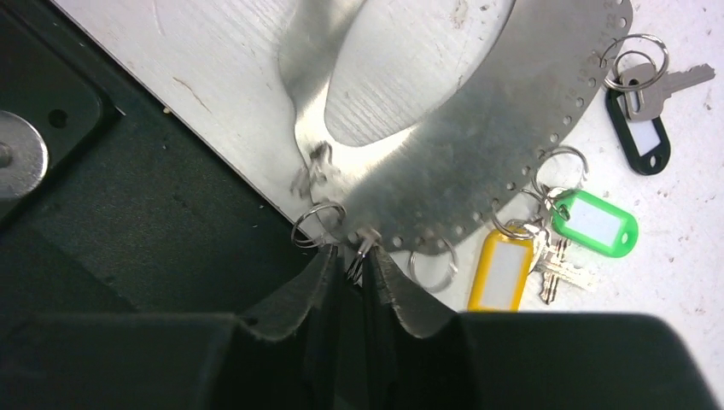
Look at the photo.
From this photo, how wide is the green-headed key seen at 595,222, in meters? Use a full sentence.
The green-headed key seen at 595,222 measures 0.023 meters across.

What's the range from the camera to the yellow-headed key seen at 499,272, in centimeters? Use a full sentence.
The yellow-headed key seen at 499,272 is at a depth of 16.2 centimeters.

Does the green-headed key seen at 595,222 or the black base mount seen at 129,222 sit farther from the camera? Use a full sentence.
Comparing the black base mount seen at 129,222 and the green-headed key seen at 595,222, the more distant object is the green-headed key.

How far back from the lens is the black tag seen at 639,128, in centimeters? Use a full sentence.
In this image, the depth of the black tag seen at 639,128 is roughly 16.7 centimeters.

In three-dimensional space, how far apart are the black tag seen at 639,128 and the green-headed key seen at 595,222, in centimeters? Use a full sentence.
The Euclidean distance from the black tag seen at 639,128 to the green-headed key seen at 595,222 measures 4.8 centimeters.

